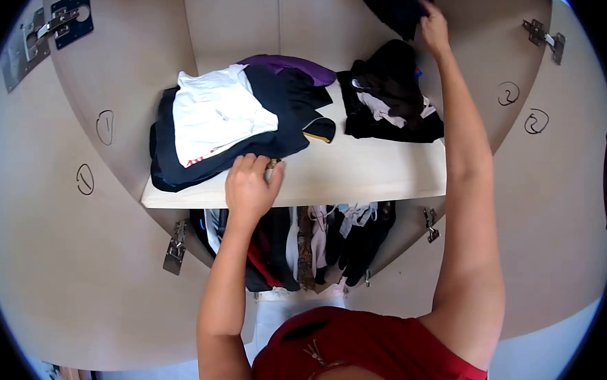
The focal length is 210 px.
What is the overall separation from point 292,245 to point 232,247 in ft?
1.333

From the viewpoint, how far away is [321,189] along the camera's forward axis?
39.2cm

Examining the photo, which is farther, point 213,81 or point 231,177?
point 213,81

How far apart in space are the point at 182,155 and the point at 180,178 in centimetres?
4.5

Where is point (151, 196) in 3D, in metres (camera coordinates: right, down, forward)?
(-0.319, 0.017, 0.363)

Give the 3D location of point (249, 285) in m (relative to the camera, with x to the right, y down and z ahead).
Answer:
(-0.266, 0.481, 0.965)

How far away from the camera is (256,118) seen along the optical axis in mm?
409

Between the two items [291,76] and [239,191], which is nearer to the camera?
[239,191]

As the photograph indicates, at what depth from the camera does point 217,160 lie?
37.6 centimetres

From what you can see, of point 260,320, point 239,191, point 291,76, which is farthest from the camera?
point 260,320

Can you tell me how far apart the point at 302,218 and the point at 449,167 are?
0.486m

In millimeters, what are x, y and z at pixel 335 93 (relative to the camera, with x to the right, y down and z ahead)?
(104, -305, 618)

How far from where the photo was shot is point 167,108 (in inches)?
16.13

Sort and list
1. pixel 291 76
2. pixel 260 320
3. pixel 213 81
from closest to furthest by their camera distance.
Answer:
pixel 213 81, pixel 291 76, pixel 260 320

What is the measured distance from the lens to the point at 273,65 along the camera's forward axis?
57.2 centimetres

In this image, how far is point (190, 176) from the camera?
0.373 meters

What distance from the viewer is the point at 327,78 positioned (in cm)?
63.2

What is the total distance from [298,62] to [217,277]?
66.3cm

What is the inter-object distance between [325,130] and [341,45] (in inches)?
16.70

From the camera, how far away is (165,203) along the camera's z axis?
0.366 m

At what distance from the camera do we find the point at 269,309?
5.085 feet

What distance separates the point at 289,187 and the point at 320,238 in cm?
37.7
